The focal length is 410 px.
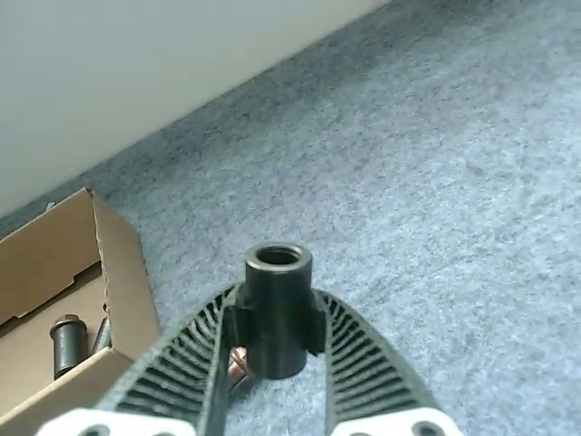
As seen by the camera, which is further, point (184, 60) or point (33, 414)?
point (184, 60)

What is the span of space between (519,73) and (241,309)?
276 mm

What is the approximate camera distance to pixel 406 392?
0.080 meters

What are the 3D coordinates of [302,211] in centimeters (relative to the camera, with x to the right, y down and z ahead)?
(0.1, -0.5, 27.6)

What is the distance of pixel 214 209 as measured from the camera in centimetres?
31.4

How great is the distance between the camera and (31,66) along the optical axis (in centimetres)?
37.0

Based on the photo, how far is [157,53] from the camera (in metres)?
0.396

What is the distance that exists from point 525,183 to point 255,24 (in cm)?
30.2

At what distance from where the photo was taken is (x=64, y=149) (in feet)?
1.390

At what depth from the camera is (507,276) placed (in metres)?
0.197

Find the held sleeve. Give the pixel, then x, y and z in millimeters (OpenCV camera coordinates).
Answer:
[277,303], at (-6, 21, 102)

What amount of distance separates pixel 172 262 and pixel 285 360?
8.01 inches

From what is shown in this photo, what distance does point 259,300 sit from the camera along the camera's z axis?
0.103 metres

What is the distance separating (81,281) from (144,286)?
0.248ft

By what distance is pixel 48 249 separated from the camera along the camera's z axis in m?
0.298

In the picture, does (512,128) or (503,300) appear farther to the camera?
(512,128)

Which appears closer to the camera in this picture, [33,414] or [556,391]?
[556,391]

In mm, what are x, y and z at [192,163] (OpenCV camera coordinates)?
(-97, -49, 367)
